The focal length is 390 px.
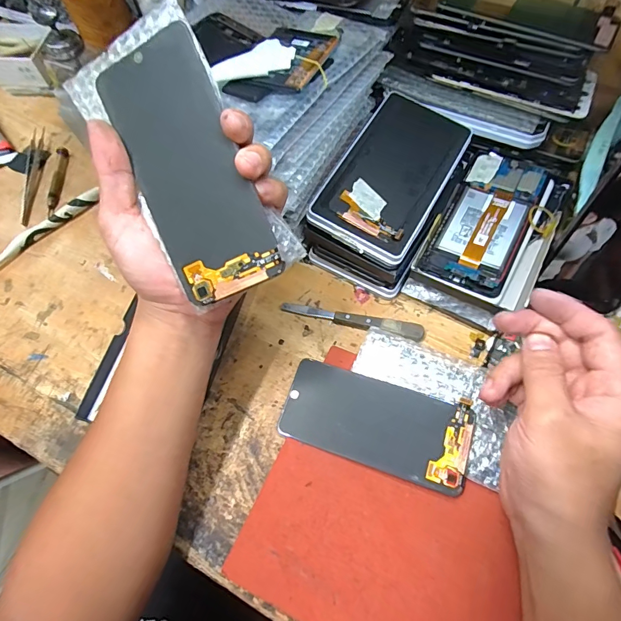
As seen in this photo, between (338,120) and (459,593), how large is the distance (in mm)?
385

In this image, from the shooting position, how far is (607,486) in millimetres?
208

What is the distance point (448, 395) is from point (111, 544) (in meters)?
0.27

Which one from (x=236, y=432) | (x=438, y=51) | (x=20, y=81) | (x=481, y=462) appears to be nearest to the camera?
(x=481, y=462)

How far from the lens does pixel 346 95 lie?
0.35 m

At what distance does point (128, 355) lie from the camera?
0.27 metres

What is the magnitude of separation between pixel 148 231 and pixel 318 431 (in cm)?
20.9

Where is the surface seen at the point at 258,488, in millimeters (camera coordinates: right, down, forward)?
(-43, 147, 324)

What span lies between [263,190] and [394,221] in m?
0.17

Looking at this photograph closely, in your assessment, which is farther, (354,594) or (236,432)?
(236,432)

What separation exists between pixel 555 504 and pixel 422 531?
0.396ft

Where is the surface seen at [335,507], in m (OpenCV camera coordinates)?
(0.020, 0.156, 0.312)

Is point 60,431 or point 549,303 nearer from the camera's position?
point 549,303

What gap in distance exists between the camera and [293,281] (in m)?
0.41

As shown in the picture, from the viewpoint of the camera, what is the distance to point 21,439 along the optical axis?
0.35 m

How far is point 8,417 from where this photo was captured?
0.35 m

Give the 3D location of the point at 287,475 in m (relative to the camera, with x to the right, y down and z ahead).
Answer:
(-0.019, 0.136, 0.324)

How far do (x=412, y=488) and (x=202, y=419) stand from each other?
188mm

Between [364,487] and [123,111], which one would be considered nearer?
[123,111]

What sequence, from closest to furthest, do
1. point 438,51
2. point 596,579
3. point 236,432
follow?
1. point 596,579
2. point 236,432
3. point 438,51

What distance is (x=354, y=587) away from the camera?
288mm

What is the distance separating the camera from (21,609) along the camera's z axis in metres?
0.24

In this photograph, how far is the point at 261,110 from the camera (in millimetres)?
314
